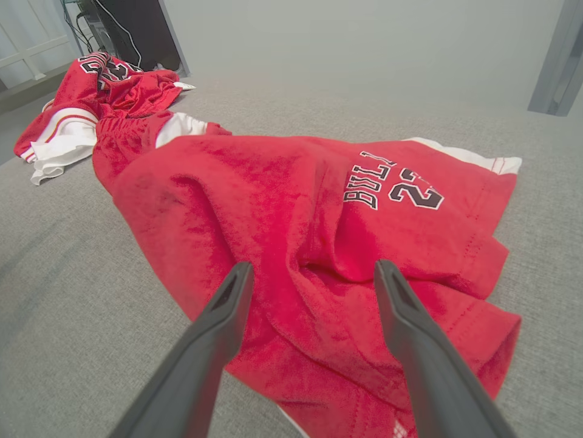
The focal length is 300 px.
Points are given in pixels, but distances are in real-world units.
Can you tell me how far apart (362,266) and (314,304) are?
0.051 metres

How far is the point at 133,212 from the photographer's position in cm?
13.4

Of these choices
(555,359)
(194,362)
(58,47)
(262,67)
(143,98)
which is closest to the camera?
(194,362)

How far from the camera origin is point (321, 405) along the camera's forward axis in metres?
0.116

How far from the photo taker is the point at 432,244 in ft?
0.479

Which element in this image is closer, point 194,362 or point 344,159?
point 194,362

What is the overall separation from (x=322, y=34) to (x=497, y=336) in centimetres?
72.7

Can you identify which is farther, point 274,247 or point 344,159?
point 344,159

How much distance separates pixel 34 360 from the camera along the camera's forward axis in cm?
18.5

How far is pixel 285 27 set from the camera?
724 millimetres

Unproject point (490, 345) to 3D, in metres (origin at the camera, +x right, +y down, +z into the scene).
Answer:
(0.075, 0.048, 0.104)

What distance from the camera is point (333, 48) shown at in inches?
26.96

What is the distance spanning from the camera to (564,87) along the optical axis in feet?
1.574

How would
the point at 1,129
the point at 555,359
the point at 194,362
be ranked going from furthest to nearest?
the point at 1,129, the point at 555,359, the point at 194,362

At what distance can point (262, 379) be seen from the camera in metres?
0.122

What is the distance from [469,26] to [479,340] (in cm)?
59.7

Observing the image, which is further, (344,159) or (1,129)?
(1,129)

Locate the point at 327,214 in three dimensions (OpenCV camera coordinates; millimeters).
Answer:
(18, -2, 152)

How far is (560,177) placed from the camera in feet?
0.662

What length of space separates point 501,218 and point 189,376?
0.197 meters

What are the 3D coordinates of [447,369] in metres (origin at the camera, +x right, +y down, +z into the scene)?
(0.034, 0.033, 0.061)

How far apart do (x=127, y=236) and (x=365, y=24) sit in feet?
2.004

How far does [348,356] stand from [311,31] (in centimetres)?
74.6
